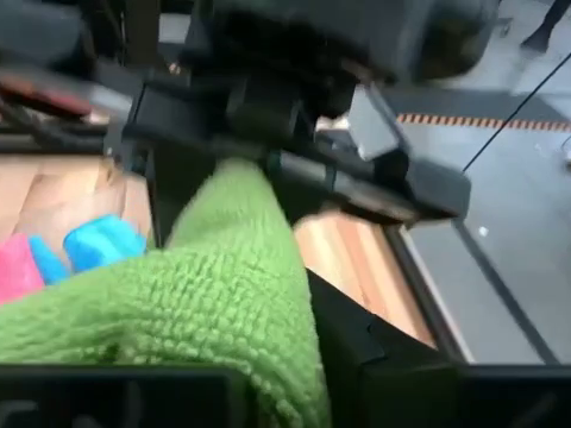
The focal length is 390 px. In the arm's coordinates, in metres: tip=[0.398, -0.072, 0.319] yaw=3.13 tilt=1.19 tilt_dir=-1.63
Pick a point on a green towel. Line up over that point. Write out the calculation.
Green towel: at (233, 189)
Going straight down, the gripper lands: below the image
Gap right in the image ≈ -0.016 m
Gap up in the image ≈ 0.017 m
Image right, in the arm's axes = (cos(yaw), sin(yaw)) = (cos(3.13), sin(3.13)) = (-1.000, 0.012)
Image up, in the arm's axes = (-sin(yaw), cos(yaw)) = (-0.012, -1.000)
Move = gap right × image right + gap up × image up = -0.016 × (-1.000, 0.012) + 0.017 × (-0.012, -1.000) = (0.016, -0.017) m
Target = tip + move = (0.398, -0.072) + (0.016, -0.017) = (0.414, -0.089) m
Distance to move = √(0.016² + (-0.017)²) = 0.023 m
Already lined up (within 0.02 m)? 0.023 ≥ 0.02, so no
